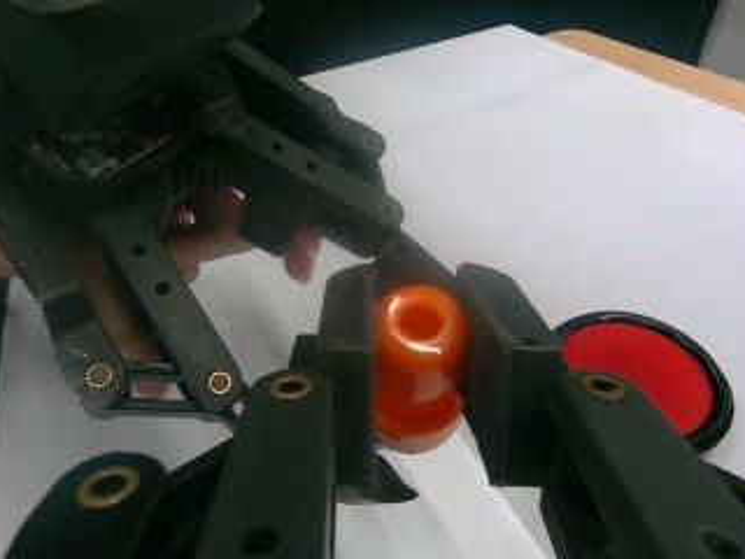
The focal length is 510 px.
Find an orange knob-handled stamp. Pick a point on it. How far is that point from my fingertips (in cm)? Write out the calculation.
Where the fingertips would meet: at (411, 308), depth ~ 11.2 cm
Orange knob-handled stamp: at (415, 350), depth ~ 9.2 cm
Ahead = object depth - fingertip depth = 9.2 - 11.2 = -2.0 cm
Right of the fingertips ~ -0.1 cm
Down from the fingertips ~ 0.6 cm
Straight-line distance = sqrt(ahead**2 + right**2 + down**2) = sqrt((-2.0)**2 + (-0.1)**2 + 0.6**2) = 2.1 cm
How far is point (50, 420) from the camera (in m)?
0.217
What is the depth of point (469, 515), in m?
0.174
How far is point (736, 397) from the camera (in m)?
0.198
